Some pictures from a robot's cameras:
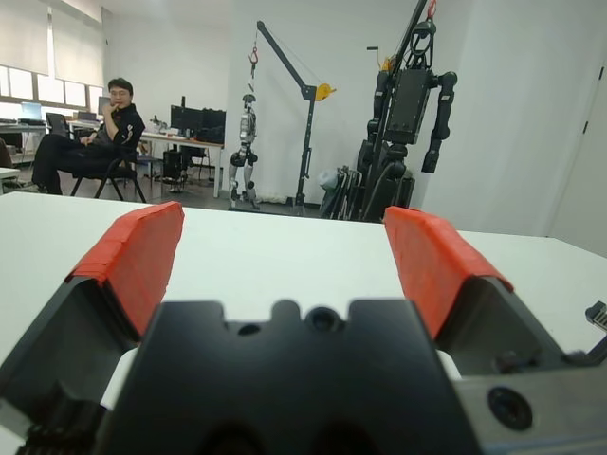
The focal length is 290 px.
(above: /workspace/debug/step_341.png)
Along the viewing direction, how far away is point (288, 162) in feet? approximately 10.2ft
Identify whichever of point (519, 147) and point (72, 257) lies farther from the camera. point (519, 147)
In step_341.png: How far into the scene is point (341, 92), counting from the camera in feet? approximately 9.4ft
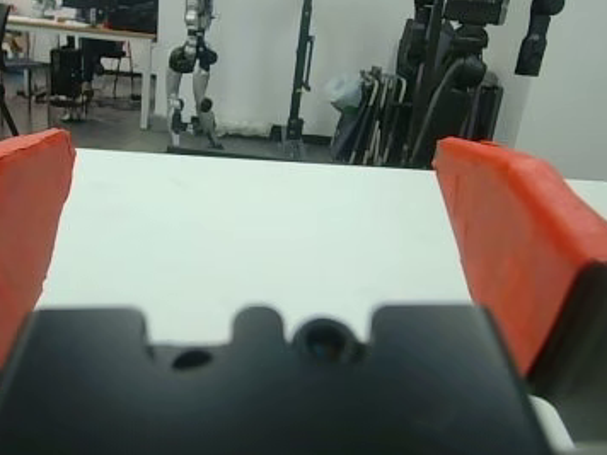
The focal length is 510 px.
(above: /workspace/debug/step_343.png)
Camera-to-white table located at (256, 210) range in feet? approximately 1.7ft
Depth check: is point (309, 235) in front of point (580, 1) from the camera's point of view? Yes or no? yes
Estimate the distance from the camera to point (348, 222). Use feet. approximately 1.7ft
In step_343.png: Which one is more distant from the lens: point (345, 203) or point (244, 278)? point (345, 203)
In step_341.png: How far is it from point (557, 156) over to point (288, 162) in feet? approximately 7.7ft
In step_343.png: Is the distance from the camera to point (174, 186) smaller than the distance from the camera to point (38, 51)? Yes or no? yes
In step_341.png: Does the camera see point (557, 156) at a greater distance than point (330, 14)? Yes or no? no
